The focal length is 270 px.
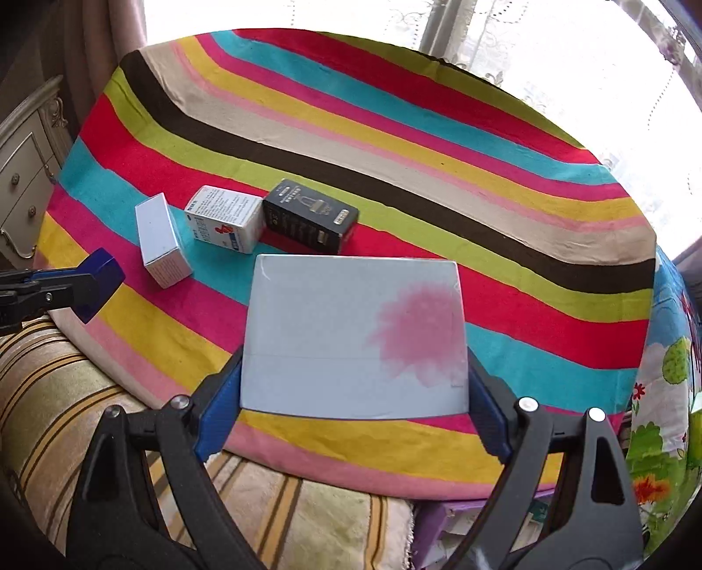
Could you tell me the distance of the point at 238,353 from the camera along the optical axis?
96 mm

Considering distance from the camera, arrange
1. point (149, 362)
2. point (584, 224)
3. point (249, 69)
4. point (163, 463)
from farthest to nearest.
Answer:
point (249, 69) → point (584, 224) → point (149, 362) → point (163, 463)

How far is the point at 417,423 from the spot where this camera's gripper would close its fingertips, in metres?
0.111

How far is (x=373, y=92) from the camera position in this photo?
0.419 m

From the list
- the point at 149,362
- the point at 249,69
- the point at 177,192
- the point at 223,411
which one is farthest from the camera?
the point at 249,69

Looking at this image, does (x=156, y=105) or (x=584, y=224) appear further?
(x=584, y=224)

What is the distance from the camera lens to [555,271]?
310mm

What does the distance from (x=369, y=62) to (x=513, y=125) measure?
304 millimetres

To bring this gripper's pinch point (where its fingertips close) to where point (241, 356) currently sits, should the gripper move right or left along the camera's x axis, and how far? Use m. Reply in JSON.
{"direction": "left", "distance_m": 0.046}

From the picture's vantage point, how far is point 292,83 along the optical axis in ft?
1.280

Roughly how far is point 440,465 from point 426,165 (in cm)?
37.7

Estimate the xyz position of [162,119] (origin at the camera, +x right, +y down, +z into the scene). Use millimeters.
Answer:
(-299, -236, 287)

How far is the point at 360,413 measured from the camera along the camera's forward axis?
0.084m

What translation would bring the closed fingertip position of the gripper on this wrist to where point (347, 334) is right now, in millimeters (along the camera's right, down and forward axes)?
(-4, -14, -33)

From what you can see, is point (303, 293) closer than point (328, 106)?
Yes

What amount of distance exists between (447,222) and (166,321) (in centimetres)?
31.9

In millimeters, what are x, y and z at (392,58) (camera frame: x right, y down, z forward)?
(70, -408, 392)

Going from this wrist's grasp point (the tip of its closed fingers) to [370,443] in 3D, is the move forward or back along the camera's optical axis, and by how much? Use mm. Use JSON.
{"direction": "forward", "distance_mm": 43}

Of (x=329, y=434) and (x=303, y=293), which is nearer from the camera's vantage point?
(x=303, y=293)

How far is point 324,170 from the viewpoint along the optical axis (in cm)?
32.4

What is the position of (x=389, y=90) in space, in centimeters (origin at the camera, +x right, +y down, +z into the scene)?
(6.3, -34.1, 42.2)

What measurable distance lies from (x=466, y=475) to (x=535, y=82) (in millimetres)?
638

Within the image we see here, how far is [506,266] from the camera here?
0.295m

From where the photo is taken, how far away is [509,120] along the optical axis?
0.407 metres

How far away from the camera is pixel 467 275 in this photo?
10.81 inches

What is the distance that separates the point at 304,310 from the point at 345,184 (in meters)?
0.249

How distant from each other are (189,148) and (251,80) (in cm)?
18.9
